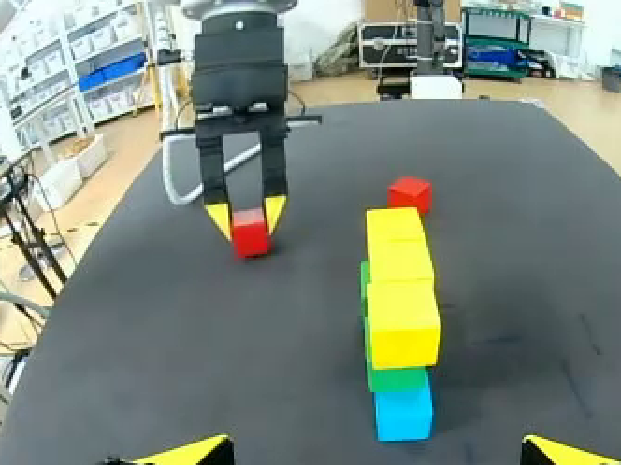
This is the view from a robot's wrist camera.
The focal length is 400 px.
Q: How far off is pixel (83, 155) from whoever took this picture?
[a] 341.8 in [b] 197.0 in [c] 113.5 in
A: c
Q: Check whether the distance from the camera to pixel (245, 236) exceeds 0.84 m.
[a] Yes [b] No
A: b
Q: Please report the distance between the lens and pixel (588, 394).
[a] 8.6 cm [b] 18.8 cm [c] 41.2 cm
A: b
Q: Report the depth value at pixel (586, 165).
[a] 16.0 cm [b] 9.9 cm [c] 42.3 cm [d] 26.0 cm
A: c
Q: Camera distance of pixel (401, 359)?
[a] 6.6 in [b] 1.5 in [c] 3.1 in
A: a
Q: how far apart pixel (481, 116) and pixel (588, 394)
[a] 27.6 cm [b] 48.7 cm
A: b
